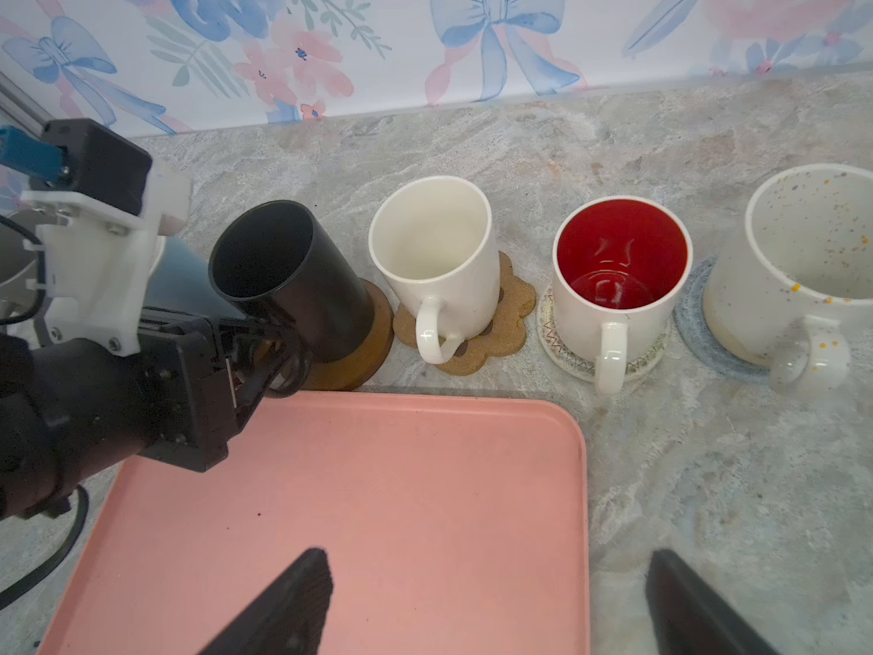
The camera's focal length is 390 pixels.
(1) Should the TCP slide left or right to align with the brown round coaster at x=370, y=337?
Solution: left
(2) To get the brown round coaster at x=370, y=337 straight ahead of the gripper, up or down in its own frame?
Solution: down
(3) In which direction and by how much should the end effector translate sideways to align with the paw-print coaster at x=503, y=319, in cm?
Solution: right 1.7cm
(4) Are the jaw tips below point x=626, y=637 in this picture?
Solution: no
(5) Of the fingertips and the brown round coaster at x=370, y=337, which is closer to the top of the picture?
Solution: the brown round coaster at x=370, y=337
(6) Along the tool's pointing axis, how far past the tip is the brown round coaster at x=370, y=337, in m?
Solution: 0.246m
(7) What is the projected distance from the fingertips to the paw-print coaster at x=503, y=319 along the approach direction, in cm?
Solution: 24.3cm
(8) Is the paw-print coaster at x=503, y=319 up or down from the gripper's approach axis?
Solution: down
